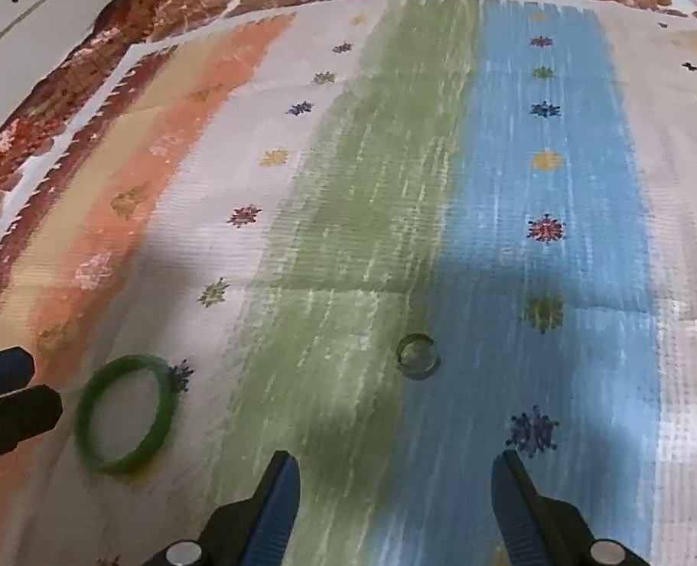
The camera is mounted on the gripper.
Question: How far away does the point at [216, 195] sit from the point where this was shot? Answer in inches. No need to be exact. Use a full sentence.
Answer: The distance from the camera to the point at [216, 195] is 13 inches.

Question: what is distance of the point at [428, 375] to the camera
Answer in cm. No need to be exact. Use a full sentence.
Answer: The camera is separated from the point at [428, 375] by 21 centimetres.

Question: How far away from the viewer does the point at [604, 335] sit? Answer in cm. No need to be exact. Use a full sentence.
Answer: The point at [604, 335] is at a depth of 20 centimetres.

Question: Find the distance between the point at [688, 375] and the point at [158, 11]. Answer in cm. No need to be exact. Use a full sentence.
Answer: The distance from the point at [688, 375] to the point at [158, 11] is 91 centimetres.

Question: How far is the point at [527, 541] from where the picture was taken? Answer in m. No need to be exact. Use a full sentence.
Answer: The point at [527, 541] sits 0.08 metres from the camera.

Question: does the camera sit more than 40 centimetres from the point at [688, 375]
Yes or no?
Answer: No.

